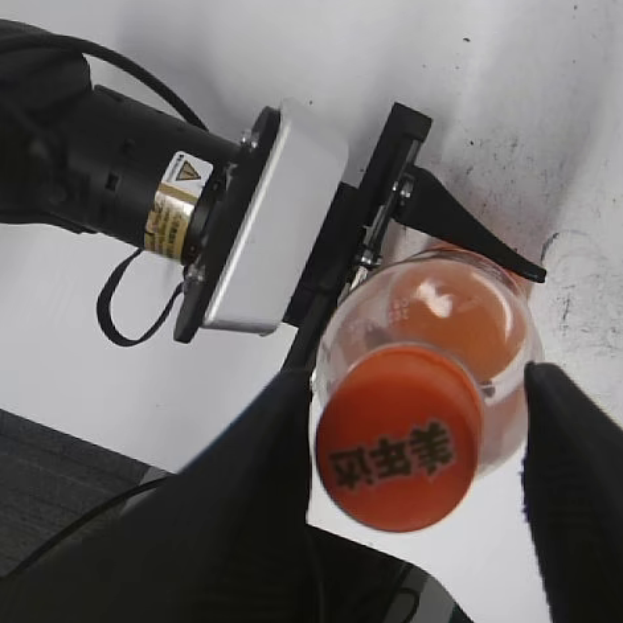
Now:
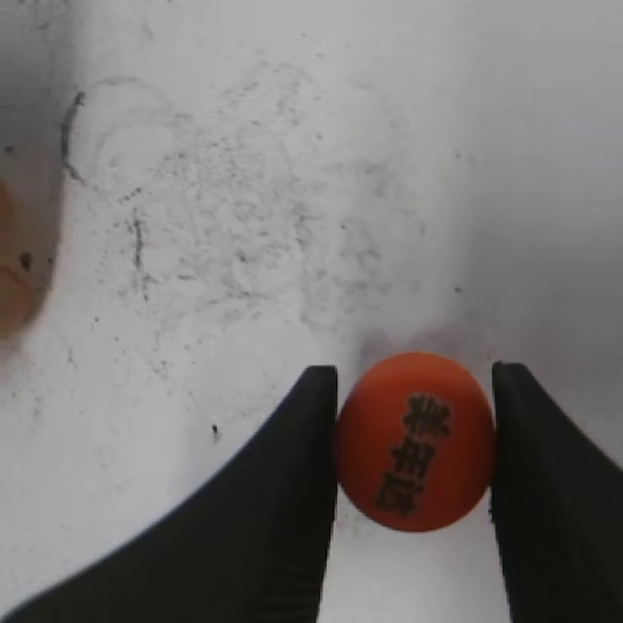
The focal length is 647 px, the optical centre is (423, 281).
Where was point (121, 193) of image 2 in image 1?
[564, 285]
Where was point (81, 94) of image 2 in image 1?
[557, 233]
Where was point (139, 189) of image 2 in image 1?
[573, 285]
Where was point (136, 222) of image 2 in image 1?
[568, 300]
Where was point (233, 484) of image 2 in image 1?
on the gripper
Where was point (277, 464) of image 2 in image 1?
on the gripper
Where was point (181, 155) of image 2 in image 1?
[598, 276]
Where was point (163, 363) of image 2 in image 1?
[564, 365]
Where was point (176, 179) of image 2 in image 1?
[592, 286]
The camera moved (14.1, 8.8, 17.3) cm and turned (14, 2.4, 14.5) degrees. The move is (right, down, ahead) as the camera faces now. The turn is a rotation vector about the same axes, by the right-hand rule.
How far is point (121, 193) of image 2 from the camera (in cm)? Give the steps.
Match in image 1: (564, 285)
Lens distortion: small
Without the rotation = (564, 285) rotated by (-14, -2.4, -14.5) degrees = (556, 411)
Disparity in x = 556 - 121 = 435 px
Pixels from centre = 556 - 423 = 133 px
Depth = (focal length * move right - pixels from centre * move ahead) / disparity = (647 * 14.1 - 133 * 17.3) / 435 = (9122.7 - 2300.9) / 435 = 6821.8 / 435 = 15.7 cm
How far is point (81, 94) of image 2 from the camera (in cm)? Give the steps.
Match in image 1: (557, 233)
Lens distortion: small
Without the rotation = (557, 233) rotated by (-14, -2.4, -14.5) degrees = (534, 361)
Disparity in x = 534 - 81 = 453 px
Pixels from centre = 534 - 423 = 111 px
Depth = (focal length * move right - pixels from centre * move ahead) / disparity = (647 * 14.1 - 111 * 17.3) / 453 = (9122.7 - 1920.3) / 453 = 7202.4 / 453 = 15.9 cm
